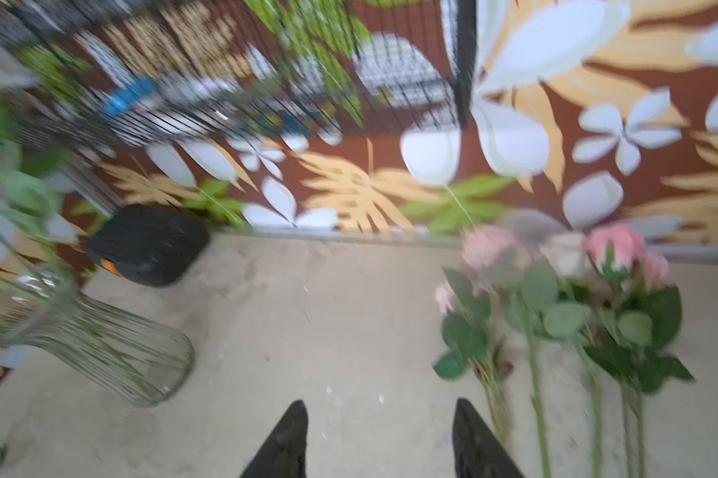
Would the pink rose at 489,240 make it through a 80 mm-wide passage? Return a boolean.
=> True
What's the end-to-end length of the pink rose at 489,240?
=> 60 mm
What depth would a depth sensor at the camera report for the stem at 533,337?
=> 392 mm
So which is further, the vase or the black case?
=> The black case
